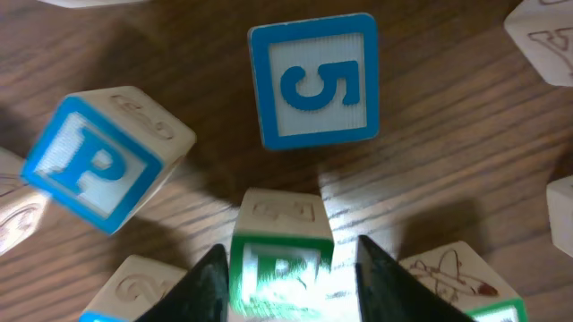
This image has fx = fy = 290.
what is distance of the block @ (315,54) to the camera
3 inches
